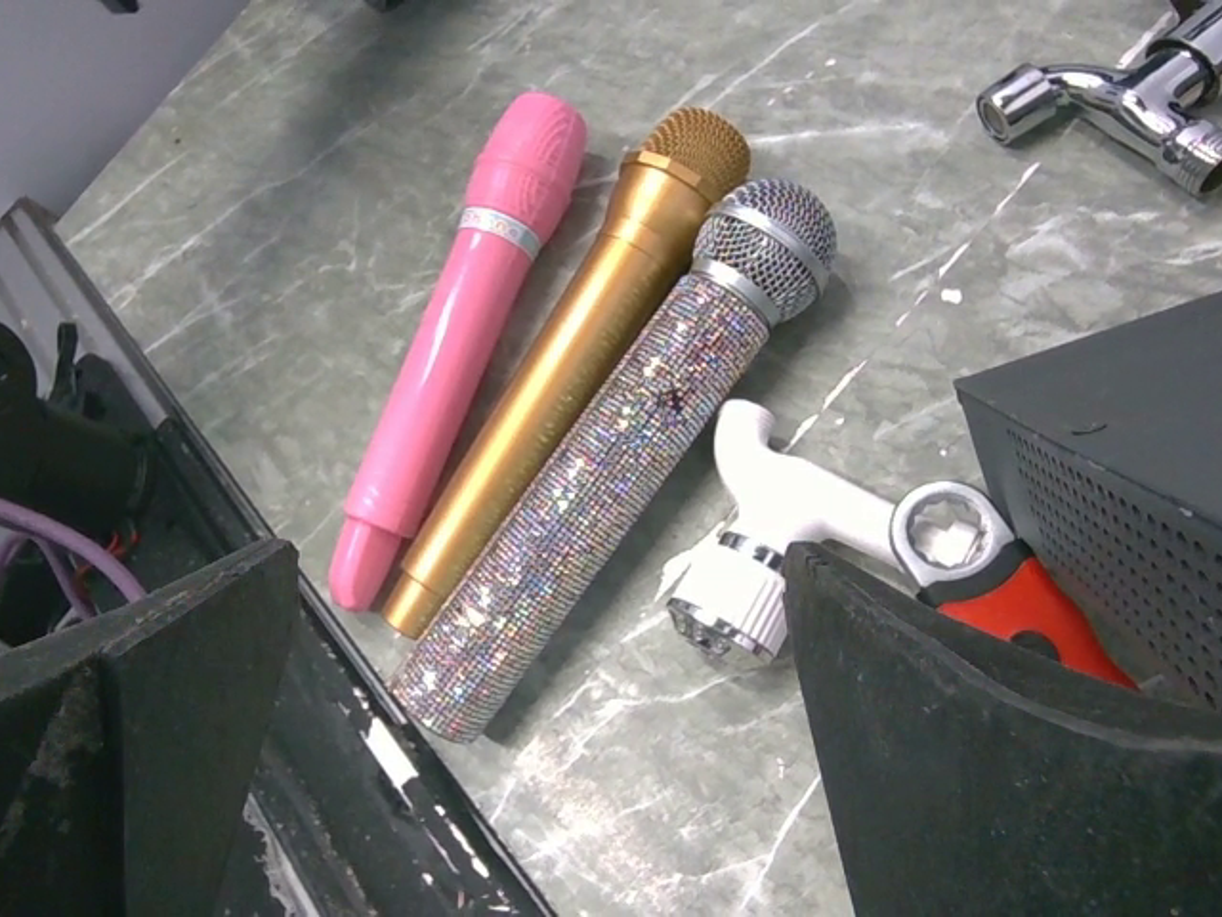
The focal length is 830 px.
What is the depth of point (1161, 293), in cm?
27.1
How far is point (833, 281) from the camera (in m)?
0.320
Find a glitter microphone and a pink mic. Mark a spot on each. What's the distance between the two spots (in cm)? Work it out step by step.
Glitter microphone: pixel (764, 247), depth: about 28.3 cm
Pink mic: pixel (516, 195), depth: about 34.9 cm
Difference in the image plane: about 9.7 cm
Depth difference = 34.9 - 28.3 = 6.6 cm
Distance = sqrt(difference in the image plane^2 + depth difference^2) = sqrt(9.7^2 + 6.6^2) = 11.7 cm
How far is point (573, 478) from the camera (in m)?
0.289
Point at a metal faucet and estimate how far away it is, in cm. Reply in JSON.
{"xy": [1135, 104], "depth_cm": 27.6}
